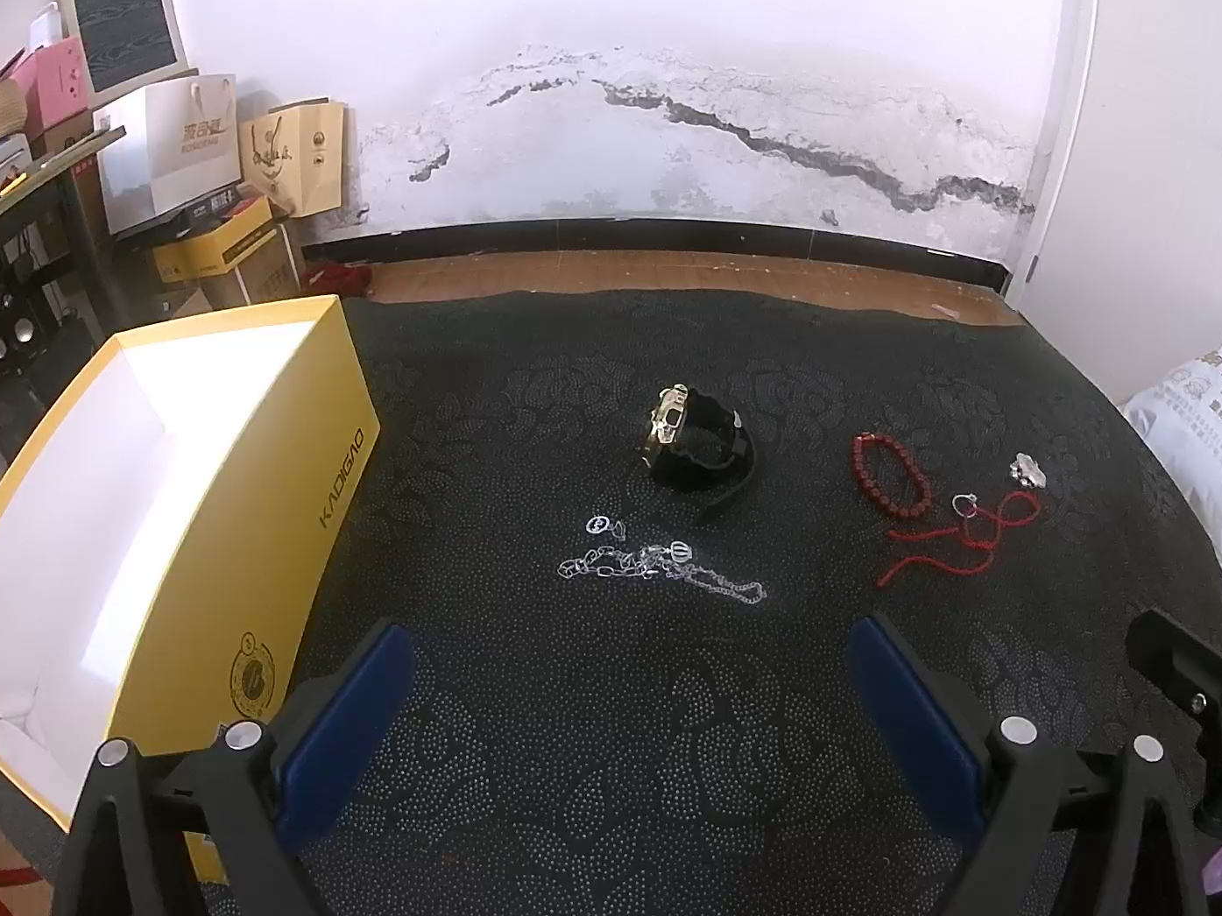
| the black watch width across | 0.069 m |
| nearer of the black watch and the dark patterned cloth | the dark patterned cloth |
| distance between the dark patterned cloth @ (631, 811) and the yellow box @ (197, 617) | 0.195 m |
